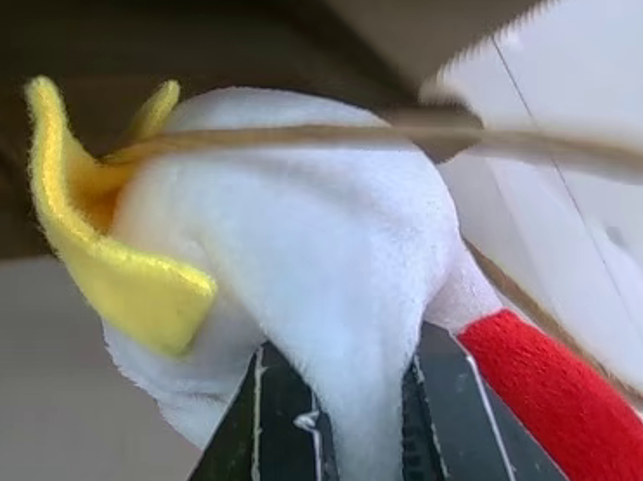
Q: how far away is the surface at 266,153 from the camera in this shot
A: 88 millimetres
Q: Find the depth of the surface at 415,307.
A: 80 millimetres
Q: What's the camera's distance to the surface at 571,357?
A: 100 millimetres
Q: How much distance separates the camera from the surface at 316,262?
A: 78 millimetres
